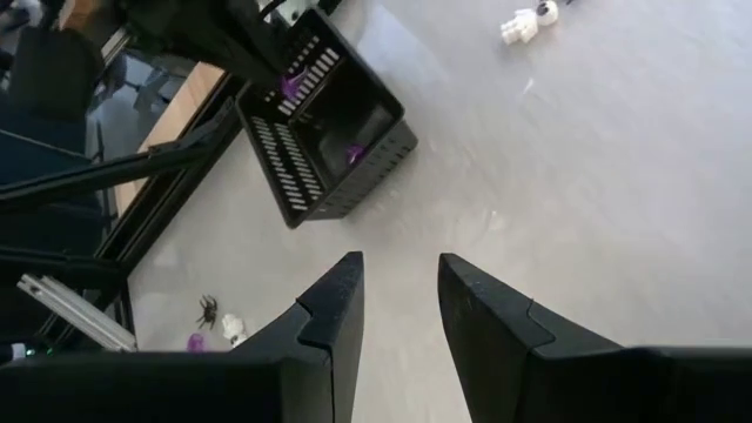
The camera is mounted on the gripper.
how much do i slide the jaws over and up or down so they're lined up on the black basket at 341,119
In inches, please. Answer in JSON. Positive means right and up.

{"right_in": -1.5, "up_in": 0.5}

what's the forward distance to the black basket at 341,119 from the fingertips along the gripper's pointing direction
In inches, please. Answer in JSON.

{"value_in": 9.7}

